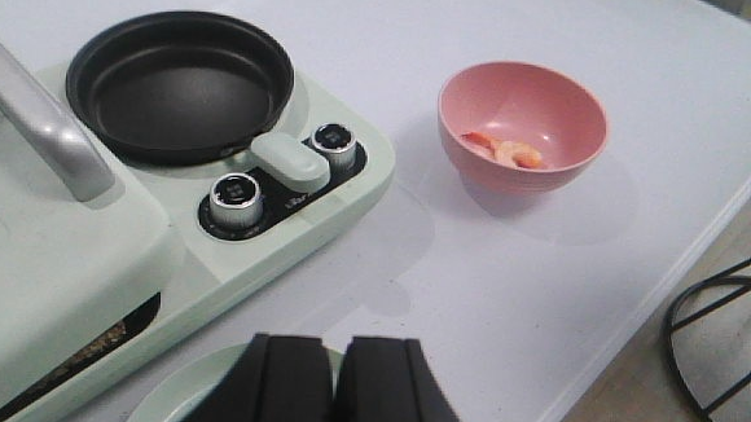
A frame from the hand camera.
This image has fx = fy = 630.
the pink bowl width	13.6 cm
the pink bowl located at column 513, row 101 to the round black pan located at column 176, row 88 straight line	29.0 cm
